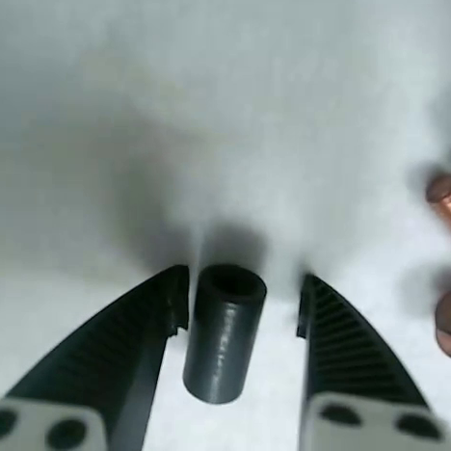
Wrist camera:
Prompt: Along its longest axis, how long is the dark sleeve? Tell me briefly.
Response: A ruler laid along the dark sleeve would read about 43 mm.

Prompt: Planning a pinch grasp on the dark sleeve: how wide is it? Tell me briefly.
Response: The real width of the dark sleeve is roughly 19 mm.

Prompt: The dark sleeve is how far from the camera? Tell me briefly.
Response: The dark sleeve has a depth from the camera of 122 mm.

